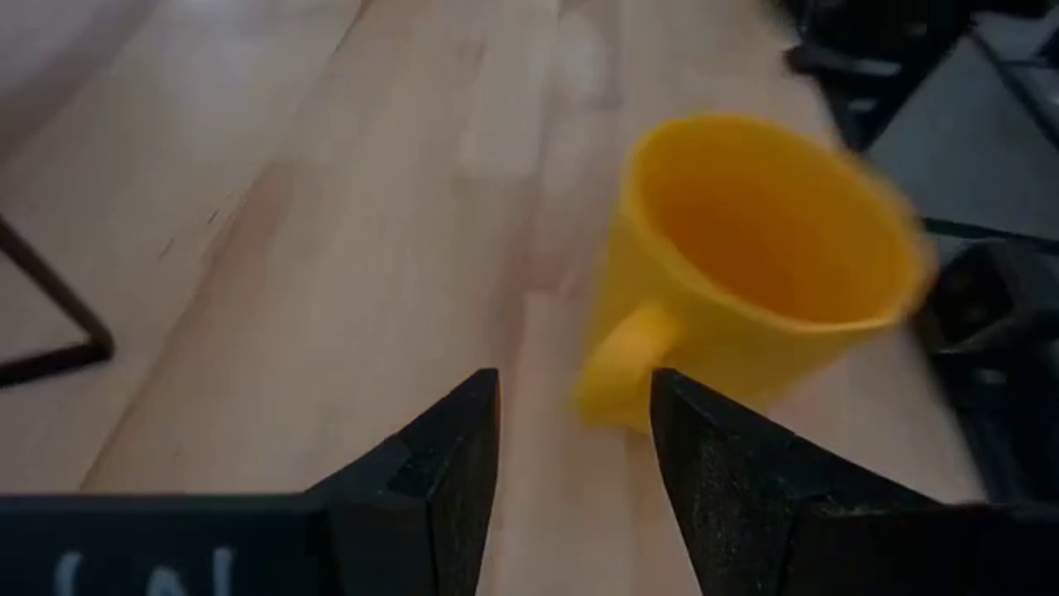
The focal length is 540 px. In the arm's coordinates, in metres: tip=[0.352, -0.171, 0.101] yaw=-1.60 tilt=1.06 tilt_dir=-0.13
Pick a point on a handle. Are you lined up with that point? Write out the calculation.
Handle: at (641, 340)
Spot straight below the gripper: (512, 540)
Offset right in the picture ≈ 0.021 m
Offset up in the picture ≈ 0.027 m
Picture right, in the arm's axes = (cos(yaw), sin(yaw)) = (cos(-1.60), sin(-1.60)) = (-0.029, -1.000)
Picture up, in the arm's axes = (-sin(yaw), cos(yaw)) = (1.000, -0.029)
Move = offset right × picture right + offset up × picture up = 0.021 × (-0.029, -1.000) + 0.027 × (1.000, -0.029) = (0.026, -0.022) m
New position = tip + move = (0.352, -0.171) + (0.026, -0.022) = (0.378, -0.193) m
Length of the move = √(0.026² + (-0.022)²) = 0.034 m
Lined up (within 0.02 m)? 0.034 ≥ 0.02, so no
